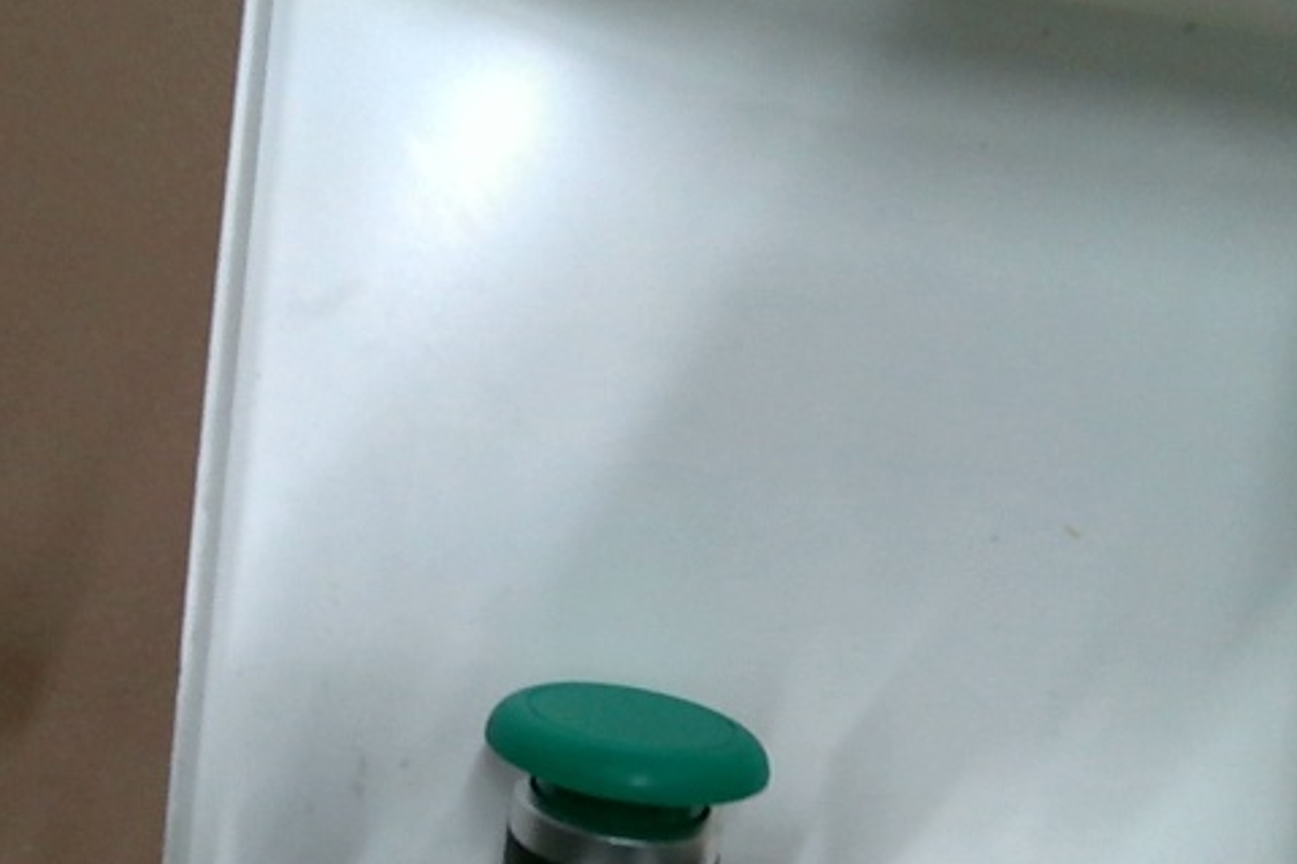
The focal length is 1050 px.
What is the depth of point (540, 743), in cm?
16.7
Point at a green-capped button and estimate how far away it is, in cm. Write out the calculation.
Location: (594, 738)
Opposite edges: (492, 718), (768, 773)
Span in the image = √((768 − 492)² + (773 − 718)²) = 281 px
Real span ≈ 4.6 cm
Depth = focal length × real span ÷ span in the image = 1050 × 4.6 ÷ 281 = 17.2 cm
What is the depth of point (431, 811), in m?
0.209
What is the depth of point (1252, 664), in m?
0.214
